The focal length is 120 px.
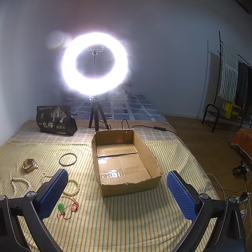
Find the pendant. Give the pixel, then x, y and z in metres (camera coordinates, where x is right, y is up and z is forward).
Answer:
[61, 206], at (-0.161, -0.202, 0.218)

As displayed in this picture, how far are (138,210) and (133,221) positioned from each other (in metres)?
0.035

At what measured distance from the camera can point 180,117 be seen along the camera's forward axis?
6.488 ft

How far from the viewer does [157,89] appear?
1781 millimetres

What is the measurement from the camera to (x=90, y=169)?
35.7cm

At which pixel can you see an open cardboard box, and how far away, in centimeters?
[125,163], 39.6 centimeters

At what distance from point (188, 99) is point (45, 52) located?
2126mm

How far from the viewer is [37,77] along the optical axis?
68.8cm

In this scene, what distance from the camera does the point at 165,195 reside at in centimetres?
28.4

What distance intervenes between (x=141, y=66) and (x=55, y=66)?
117.1 centimetres

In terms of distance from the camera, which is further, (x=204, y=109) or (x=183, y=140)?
(x=204, y=109)

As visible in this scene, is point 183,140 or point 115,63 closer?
point 115,63

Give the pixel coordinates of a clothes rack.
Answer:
[235, 81]

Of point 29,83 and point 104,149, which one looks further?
point 29,83

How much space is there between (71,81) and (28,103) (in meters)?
0.496

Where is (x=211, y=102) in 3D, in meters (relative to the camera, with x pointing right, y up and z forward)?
(1.670, 0.500, 1.864)

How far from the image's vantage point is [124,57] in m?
0.444

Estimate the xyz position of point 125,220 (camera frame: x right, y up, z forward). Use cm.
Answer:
(0.4, -21.9, 21.3)

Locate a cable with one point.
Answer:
[146, 127]

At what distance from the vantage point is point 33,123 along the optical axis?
0.622 metres

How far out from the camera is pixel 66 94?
46.55 inches
